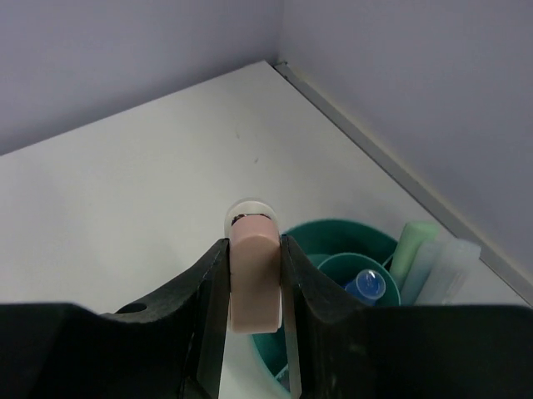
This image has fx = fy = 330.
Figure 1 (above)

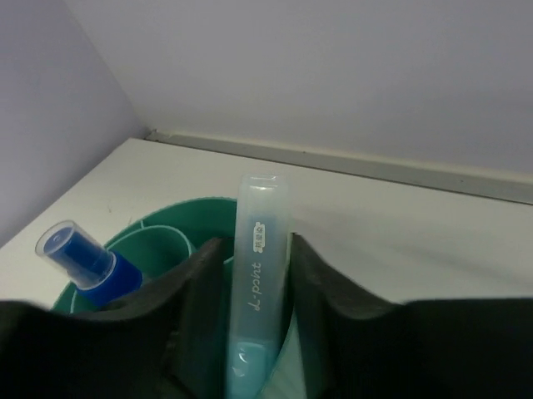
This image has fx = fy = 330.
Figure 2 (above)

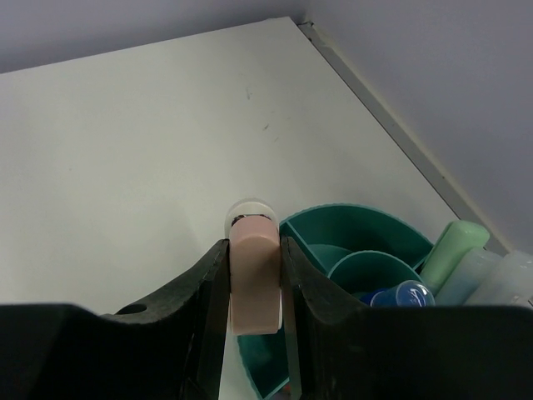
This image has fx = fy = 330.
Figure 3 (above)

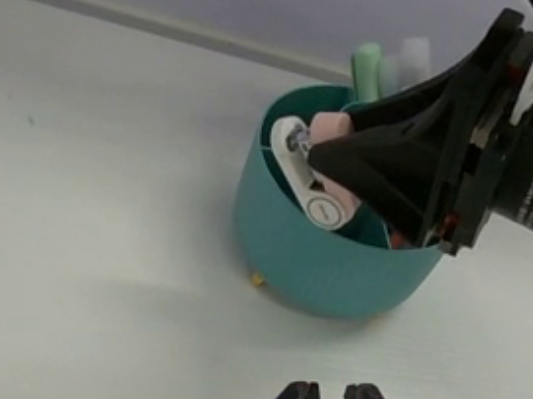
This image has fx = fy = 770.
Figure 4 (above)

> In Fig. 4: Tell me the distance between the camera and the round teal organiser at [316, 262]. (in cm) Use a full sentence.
The distance from the camera to the round teal organiser at [316, 262] is 47.5 cm.
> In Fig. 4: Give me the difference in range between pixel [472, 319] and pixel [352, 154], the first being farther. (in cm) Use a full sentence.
Pixel [472, 319] is more remote from the camera than pixel [352, 154] by 17.5 cm.
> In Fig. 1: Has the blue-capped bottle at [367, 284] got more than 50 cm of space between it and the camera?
No.
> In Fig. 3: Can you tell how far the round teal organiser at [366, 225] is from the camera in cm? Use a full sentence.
Looking through the camera, the round teal organiser at [366, 225] is about 24.0 cm away.
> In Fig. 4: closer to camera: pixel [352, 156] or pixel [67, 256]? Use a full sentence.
For pixel [352, 156] versus pixel [67, 256], closer to the camera is pixel [352, 156].
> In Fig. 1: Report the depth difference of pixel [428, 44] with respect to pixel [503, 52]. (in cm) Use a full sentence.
Relative to the camera, pixel [428, 44] is deeper than pixel [503, 52] by 5.7 cm.
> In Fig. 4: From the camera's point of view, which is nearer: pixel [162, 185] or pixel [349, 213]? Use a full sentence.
Of pixel [349, 213] and pixel [162, 185], the one nearer the lens is pixel [349, 213].
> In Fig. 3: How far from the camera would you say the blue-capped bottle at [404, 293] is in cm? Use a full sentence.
The camera is separated from the blue-capped bottle at [404, 293] by 13.7 cm.
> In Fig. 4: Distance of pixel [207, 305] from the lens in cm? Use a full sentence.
From where the picture was taken, pixel [207, 305] is about 50.8 cm away.
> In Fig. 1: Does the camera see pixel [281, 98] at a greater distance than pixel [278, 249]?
Yes.
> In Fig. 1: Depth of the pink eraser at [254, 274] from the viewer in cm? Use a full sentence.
Seen from the camera, the pink eraser at [254, 274] lies at a depth of 13.8 cm.
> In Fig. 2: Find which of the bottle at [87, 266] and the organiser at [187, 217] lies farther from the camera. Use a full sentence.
Of the bottle at [87, 266] and the organiser at [187, 217], the more remote from the camera is the organiser.
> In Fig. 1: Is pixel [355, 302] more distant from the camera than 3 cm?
Yes.
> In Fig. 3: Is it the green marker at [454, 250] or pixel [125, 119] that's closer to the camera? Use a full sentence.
Comparing the green marker at [454, 250] and pixel [125, 119], the smaller distance from the camera belongs to the green marker at [454, 250].
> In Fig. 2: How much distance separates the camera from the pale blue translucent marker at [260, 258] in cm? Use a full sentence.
The z-distance from the camera to the pale blue translucent marker at [260, 258] is 13.5 cm.
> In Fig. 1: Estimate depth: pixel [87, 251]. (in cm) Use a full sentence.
The camera is separated from pixel [87, 251] by 35.0 cm.
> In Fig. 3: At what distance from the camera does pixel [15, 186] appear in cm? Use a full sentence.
Seen from the camera, pixel [15, 186] lies at a depth of 29.6 cm.
